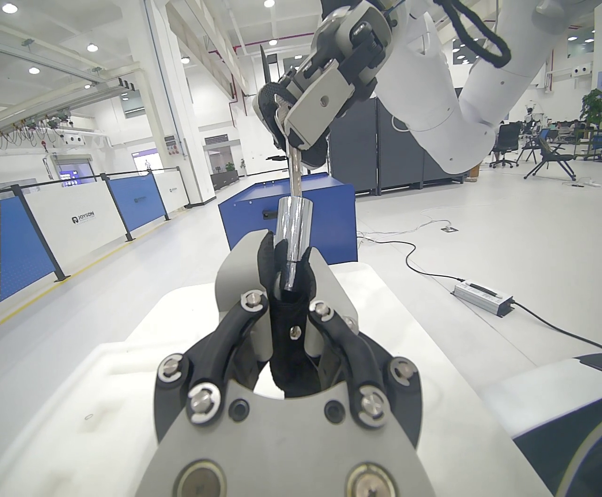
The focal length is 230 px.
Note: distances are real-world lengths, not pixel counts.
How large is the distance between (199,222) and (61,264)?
7.007 ft

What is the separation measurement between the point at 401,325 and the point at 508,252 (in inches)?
79.02

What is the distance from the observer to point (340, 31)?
5.05 inches

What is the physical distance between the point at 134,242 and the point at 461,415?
4539 millimetres

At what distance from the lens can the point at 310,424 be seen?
0.184ft

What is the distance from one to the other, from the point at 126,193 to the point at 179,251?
2126 mm

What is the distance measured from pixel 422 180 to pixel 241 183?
5.00 metres

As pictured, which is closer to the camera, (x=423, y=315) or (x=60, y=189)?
(x=423, y=315)

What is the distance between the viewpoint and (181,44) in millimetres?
4557

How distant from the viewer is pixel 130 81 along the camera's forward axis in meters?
4.83

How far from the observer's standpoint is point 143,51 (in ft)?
13.30

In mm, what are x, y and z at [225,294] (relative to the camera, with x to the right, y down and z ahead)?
(-27, 18, 95)

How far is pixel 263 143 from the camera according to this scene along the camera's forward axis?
6.90 metres

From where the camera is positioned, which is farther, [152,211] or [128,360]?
[152,211]

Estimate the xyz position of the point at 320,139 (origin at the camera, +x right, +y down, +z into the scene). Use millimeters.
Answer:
(21, -73, 144)

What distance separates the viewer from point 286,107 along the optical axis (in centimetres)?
13.2

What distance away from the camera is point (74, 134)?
15.356 ft

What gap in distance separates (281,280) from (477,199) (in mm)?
3965

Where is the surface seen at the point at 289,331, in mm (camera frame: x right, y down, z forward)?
(1, 39, 111)

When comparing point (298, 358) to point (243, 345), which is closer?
point (243, 345)

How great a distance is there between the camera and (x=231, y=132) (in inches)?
270.47

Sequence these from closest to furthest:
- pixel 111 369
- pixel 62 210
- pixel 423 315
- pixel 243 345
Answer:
pixel 243 345 → pixel 111 369 → pixel 423 315 → pixel 62 210

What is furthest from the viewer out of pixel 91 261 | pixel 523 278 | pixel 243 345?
pixel 91 261
